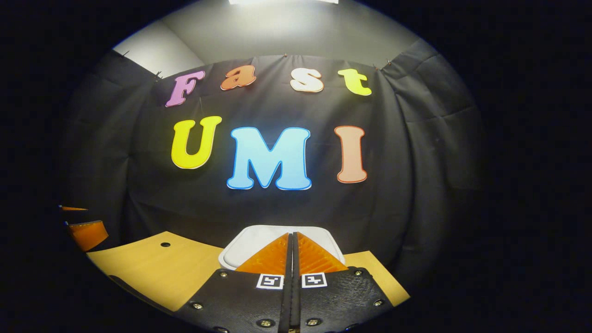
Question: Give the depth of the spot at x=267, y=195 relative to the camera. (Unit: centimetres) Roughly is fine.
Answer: 62 centimetres

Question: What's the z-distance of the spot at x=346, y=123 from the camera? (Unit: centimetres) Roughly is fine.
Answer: 68 centimetres

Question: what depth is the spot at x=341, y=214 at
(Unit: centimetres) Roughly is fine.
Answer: 64 centimetres

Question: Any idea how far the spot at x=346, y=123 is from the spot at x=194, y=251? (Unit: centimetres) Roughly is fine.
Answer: 102 centimetres

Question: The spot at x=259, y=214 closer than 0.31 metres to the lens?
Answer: No

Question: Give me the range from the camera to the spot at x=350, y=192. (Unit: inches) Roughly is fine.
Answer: 26 inches

